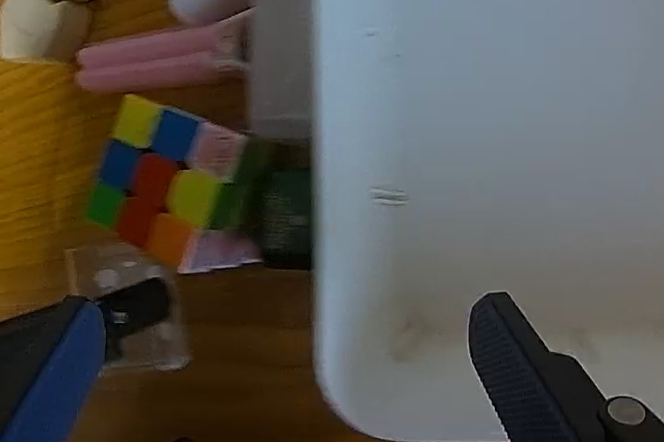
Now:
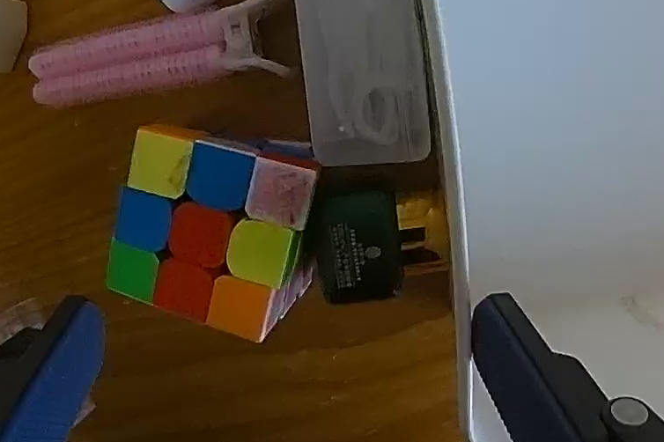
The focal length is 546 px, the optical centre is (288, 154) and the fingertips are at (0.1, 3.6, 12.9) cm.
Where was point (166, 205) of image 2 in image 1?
[135, 153]
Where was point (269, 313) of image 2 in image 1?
[194, 250]
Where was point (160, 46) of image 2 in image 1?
[170, 48]
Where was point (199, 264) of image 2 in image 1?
[149, 202]
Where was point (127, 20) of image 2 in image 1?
[154, 28]
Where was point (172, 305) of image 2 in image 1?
[126, 235]
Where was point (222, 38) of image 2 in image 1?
[214, 44]
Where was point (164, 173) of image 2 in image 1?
[137, 128]
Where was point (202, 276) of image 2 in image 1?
[149, 212]
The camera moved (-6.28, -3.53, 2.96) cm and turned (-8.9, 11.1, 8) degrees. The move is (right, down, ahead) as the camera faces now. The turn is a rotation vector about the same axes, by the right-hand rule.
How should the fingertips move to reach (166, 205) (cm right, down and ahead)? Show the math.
Same point in image 1: (135, 153)
Lens distortion: small
Without the rotation = (135, 153) rotated by (8.9, -11.1, -8) degrees = (6, 95)
Shift in x = 6 - 166 = -160 px
Pixels from centre = 6 - 288 = -282 px
Depth = (focal length * move right - pixels from centre * move ahead) / shift = (546 * (-6.28) - (-282) * 2.96) / (-160) = (-3428.88 - (-834.72)) / (-160) = -2594.16 / (-160) = 16.2 cm
Right of the camera = (x - centre x) * depth / focal length = (166 - 288) * 16.2 / 546 = -3.6 cm
Down from the camera = (y - centre y) * depth / focal length = (205 - 154) * 16.2 / 546 = 1.5 cm
Offset = (right, down, depth) - fingertips = (-3.6, 1.5, 16.2) - (0.1, 3.6, 12.9) = (-3.7, -2.1, 3.3) cm
Is that point where the fingertips would close? no
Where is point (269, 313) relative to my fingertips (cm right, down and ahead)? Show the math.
Same point in image 1: (194, 250)
Lens distortion: small
Without the rotation = (194, 250) rotated by (8.9, -11.1, -8) degrees = (92, 187)
Shift in x = 92 - 269 = -177 px
Pixels from centre = 92 - 288 = -196 px
Depth = (focal length * move right - pixels from centre * move ahead) / shift = (546 * (-6.28) - (-196) * 2.96) / (-177) = (-3428.88 - (-580.16)) / (-177) = -2848.72 / (-177) = 16.1 cm
Right of the camera = (x - centre x) * depth / focal length = (269 - 288) * 16.1 / 546 = -0.6 cm
Down from the camera = (y - centre y) * depth / focal length = (313 - 154) * 16.1 / 546 = 4.7 cm
Offset = (right, down, depth) - fingertips = (-0.6, 4.7, 16.1) - (0.1, 3.6, 12.9) = (-0.7, 1.1, 3.2) cm
Is that point where the fingertips would close? no
